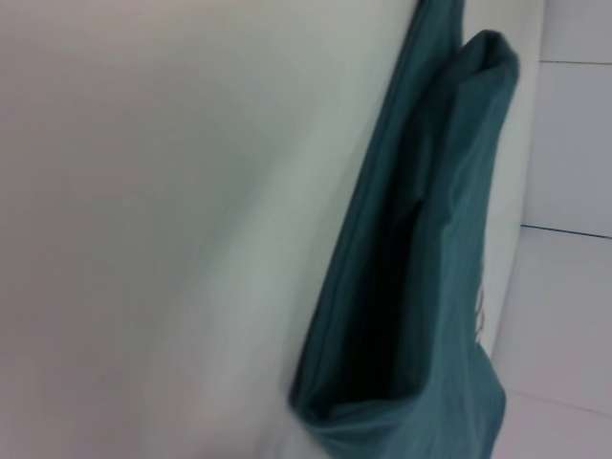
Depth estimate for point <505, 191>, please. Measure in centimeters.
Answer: 75
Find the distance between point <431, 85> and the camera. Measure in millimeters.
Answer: 265
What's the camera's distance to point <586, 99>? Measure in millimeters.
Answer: 960
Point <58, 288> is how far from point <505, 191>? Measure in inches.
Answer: 29
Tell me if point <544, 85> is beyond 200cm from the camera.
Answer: no
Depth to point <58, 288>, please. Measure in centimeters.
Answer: 9
